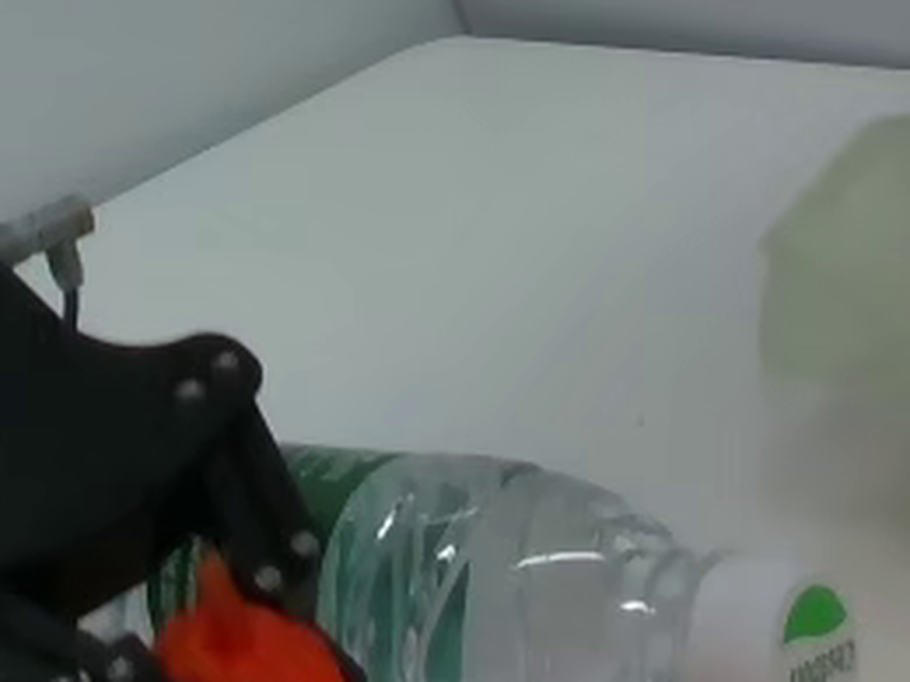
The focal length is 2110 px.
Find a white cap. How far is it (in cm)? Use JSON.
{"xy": [768, 627], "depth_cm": 37.6}
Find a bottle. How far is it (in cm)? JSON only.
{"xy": [526, 620], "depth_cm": 40.6}
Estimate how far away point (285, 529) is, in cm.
36.9
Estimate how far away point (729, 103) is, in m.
0.771
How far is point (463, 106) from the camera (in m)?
0.889
